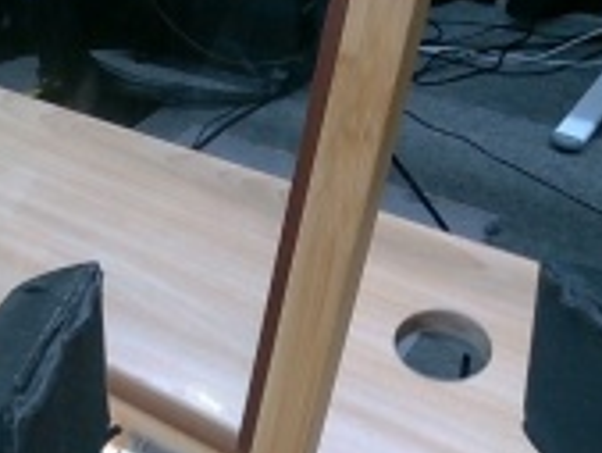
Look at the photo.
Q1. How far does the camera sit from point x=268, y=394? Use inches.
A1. Point x=268, y=394 sits about 9.5in away.

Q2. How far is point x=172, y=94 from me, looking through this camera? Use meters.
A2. Close to 0.251m.

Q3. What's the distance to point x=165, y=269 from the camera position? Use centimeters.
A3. 26.0cm or so.

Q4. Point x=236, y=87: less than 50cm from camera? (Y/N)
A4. Y

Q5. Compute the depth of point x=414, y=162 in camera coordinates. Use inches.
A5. It's roughly 65.6in from the lens.

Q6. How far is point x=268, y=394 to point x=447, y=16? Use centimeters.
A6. Best guess: 209.7cm.

